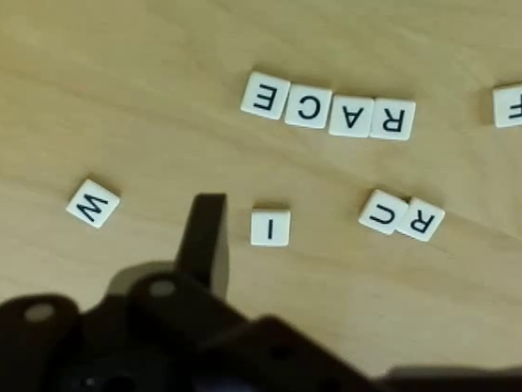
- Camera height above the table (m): 0.291
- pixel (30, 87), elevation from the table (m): 0.000
